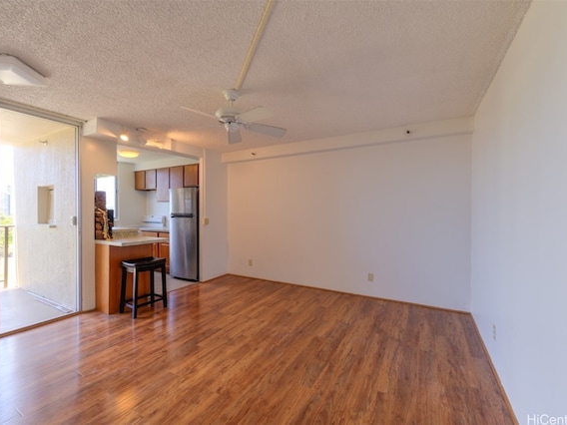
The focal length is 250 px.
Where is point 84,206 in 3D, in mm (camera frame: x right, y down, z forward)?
(-2617, -85, 3356)

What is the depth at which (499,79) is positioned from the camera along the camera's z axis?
77.5 inches

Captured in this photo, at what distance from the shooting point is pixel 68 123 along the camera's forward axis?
3222mm

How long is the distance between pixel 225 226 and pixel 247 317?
94.9 inches

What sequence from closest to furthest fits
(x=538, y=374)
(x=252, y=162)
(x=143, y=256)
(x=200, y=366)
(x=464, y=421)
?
1. (x=538, y=374)
2. (x=464, y=421)
3. (x=200, y=366)
4. (x=143, y=256)
5. (x=252, y=162)

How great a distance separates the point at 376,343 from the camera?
251 centimetres

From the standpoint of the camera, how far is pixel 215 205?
16.3ft

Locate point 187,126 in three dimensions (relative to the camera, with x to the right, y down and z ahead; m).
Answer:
(-1.32, -1.19, 3.46)

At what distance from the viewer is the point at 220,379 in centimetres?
199

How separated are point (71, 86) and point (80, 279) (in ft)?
7.75

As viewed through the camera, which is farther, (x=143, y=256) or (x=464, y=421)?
(x=143, y=256)

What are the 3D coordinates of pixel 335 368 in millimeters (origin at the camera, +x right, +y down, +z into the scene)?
(453, 1338, 2126)

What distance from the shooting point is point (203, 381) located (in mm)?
1971

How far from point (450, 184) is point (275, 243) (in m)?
2.94

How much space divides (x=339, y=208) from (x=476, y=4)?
290 centimetres

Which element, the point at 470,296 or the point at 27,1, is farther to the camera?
the point at 470,296

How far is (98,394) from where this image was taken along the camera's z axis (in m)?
1.84

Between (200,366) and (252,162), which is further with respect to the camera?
(252,162)

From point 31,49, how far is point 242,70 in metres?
1.47

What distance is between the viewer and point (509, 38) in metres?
1.64

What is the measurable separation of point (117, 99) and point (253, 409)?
10.1 feet

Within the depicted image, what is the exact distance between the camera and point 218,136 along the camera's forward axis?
12.8 feet

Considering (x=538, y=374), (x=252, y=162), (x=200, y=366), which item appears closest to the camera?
(x=538, y=374)
